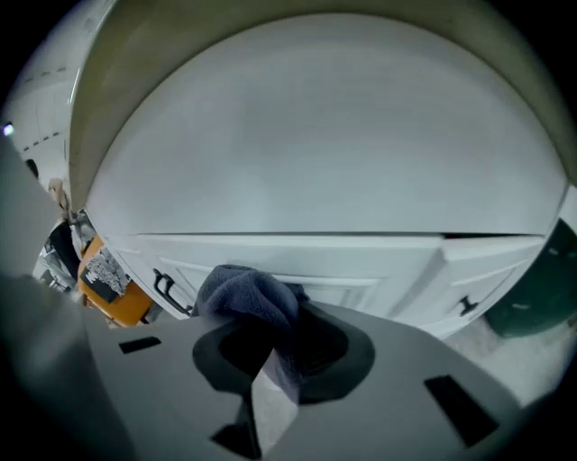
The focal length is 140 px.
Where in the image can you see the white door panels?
(361, 270)

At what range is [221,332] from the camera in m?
0.057

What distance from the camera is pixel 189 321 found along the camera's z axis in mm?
61

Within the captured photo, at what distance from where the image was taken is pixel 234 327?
0.065 meters

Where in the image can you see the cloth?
[249, 298]

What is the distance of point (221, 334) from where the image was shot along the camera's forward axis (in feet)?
0.183
